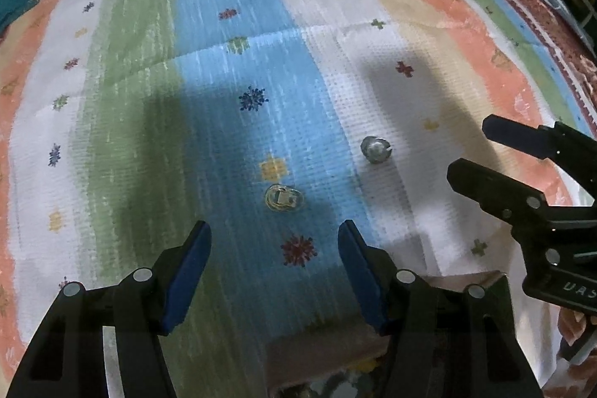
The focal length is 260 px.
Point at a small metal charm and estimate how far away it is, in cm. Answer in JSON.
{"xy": [376, 149], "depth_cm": 18.4}
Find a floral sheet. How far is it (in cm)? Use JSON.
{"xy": [206, 66], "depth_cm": 20.8}
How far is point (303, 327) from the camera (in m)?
0.142
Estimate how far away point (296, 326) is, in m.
0.142
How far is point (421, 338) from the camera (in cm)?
4.7
